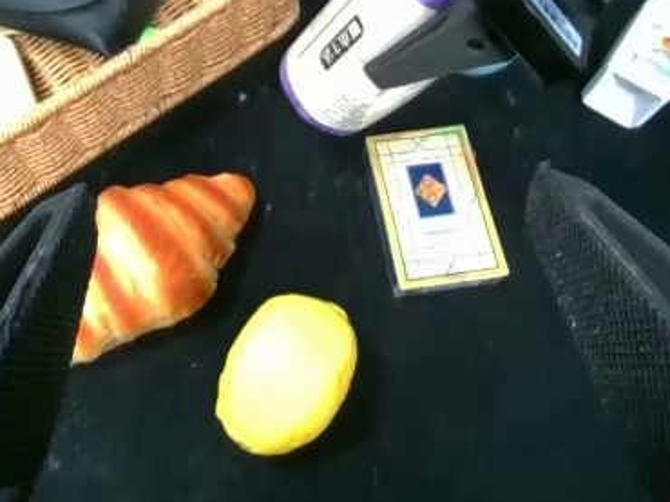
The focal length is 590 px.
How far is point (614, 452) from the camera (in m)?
0.298
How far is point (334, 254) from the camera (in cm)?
34.4
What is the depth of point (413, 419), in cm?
30.6
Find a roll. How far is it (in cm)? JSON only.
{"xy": [393, 9], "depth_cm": 25.4}
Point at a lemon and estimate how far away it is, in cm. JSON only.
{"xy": [285, 372], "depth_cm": 26.5}
